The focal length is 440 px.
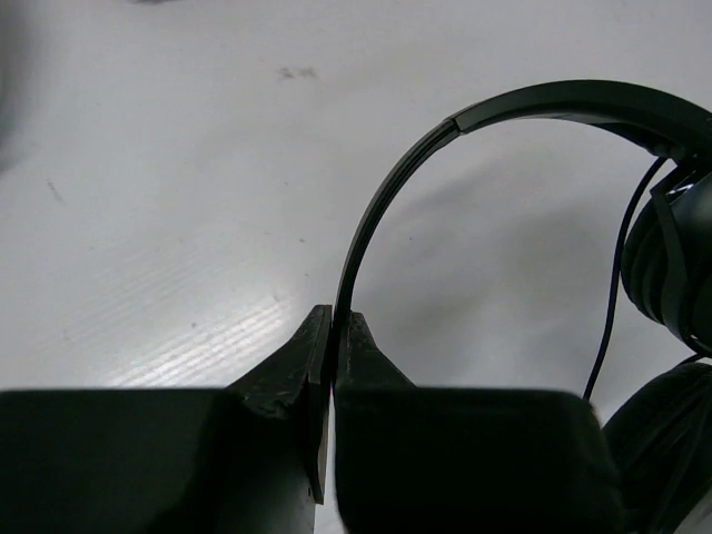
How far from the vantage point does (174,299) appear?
0.914ft

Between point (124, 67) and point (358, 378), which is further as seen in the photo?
point (124, 67)

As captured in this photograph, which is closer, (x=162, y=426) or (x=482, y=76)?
(x=162, y=426)

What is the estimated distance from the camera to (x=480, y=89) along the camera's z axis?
0.307m

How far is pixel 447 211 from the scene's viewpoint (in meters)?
0.299

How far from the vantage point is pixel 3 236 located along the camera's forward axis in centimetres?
27.2

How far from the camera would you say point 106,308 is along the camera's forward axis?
0.274 m

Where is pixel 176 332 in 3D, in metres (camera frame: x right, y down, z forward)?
(-0.114, 0.039, 0.277)

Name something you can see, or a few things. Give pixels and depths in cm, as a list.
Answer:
- earcups (669,277): 13.2 cm
- headband (385,189): 12.1 cm

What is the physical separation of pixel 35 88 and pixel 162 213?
0.116 m

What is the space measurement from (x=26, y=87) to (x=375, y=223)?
28.8 centimetres

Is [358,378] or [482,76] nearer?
[358,378]

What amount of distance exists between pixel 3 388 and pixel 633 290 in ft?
1.111

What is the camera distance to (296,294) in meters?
0.286

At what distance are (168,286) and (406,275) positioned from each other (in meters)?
0.155

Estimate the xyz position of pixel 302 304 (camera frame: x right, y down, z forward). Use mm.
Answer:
(-35, 22, 286)

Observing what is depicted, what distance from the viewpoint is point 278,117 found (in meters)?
0.293

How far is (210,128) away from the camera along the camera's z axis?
0.289m
